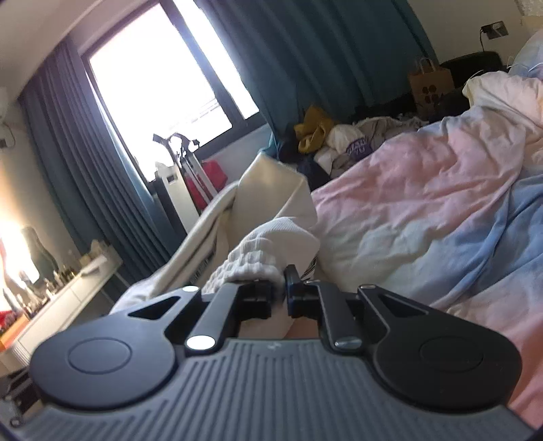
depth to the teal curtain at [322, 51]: 1.35m.
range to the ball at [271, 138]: No ball in this image.
